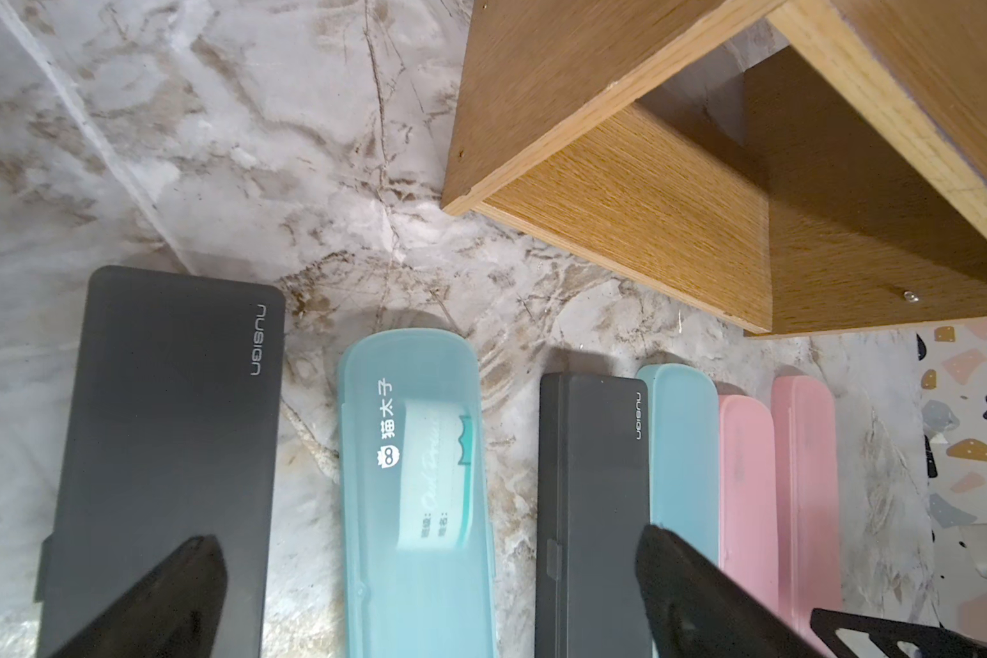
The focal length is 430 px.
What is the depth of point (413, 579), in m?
0.200
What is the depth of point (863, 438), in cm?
46.1
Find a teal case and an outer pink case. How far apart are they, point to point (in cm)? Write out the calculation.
Teal case: at (419, 541), depth: about 20.3 cm
Outer pink case: at (803, 403), depth: about 40.7 cm
Offset across the image: about 36.0 cm
Depth offset = 40.7 - 20.3 = 20.4 cm
Total distance = sqrt(offset across the image^2 + depth offset^2) = sqrt(36.0^2 + 20.4^2) = 41.4 cm
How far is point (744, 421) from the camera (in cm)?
33.2
